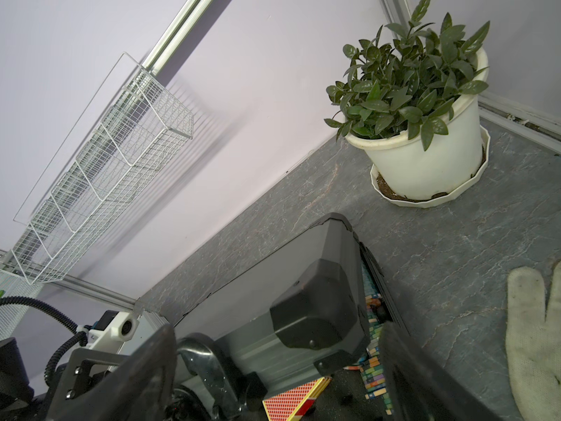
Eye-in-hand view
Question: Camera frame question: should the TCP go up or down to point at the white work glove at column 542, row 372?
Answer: down

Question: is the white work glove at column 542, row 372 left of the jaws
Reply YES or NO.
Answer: NO

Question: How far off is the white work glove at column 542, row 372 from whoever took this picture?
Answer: roughly 20.3 centimetres

